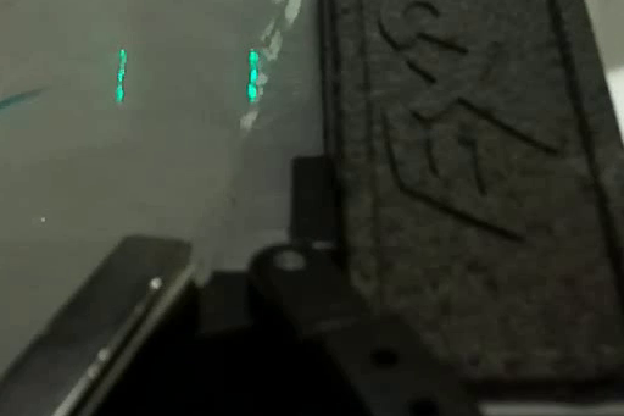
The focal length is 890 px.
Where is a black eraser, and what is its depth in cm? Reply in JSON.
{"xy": [474, 120], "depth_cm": 15.2}
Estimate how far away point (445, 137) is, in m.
0.15
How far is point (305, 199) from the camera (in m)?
0.14
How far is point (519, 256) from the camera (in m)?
0.14
